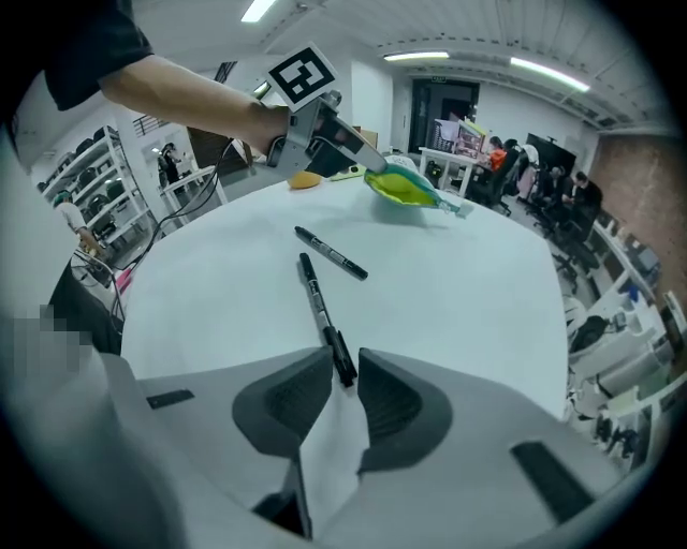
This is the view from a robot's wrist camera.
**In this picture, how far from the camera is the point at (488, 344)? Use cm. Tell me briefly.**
Depth: 11 cm.

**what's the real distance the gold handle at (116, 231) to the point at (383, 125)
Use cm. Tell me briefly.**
I'd need a view that shows the gold handle, and this one doesn't.

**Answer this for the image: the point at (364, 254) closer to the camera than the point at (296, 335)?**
nope

